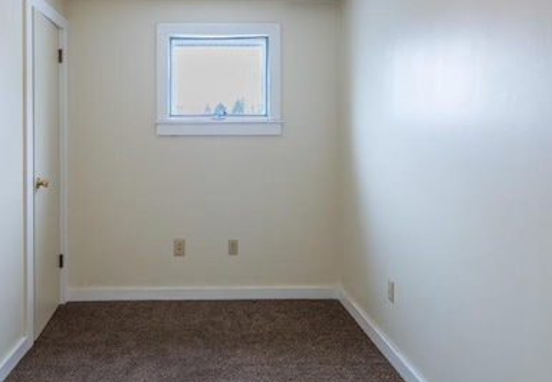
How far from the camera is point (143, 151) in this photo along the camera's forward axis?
10.2 feet

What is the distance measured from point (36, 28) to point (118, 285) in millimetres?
1953

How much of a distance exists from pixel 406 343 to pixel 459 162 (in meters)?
1.08

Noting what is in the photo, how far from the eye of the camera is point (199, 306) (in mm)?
3196

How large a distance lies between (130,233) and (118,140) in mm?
724

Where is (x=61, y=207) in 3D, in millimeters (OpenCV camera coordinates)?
(-1595, 126, 2952)

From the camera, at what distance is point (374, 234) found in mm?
2833

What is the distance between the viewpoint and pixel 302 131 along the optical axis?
3329 millimetres

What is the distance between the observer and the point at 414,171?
2288mm

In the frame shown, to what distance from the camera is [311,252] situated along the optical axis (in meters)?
3.46

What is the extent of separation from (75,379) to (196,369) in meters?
0.64

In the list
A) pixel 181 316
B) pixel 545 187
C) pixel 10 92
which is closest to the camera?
pixel 545 187

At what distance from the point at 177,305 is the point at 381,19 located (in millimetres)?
2400

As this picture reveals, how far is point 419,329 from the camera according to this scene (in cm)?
231

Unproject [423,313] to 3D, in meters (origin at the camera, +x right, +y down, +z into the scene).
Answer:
(0.68, 0.57, 2.26)

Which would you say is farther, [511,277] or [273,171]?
[273,171]

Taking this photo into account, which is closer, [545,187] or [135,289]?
[545,187]

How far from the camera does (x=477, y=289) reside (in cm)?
181

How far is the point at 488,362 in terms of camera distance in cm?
179

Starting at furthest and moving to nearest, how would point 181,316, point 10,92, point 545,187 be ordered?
point 181,316, point 10,92, point 545,187

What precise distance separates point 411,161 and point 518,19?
0.93m

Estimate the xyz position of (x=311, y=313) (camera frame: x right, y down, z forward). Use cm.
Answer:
(22, 86, 321)

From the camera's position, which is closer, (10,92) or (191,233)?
(10,92)
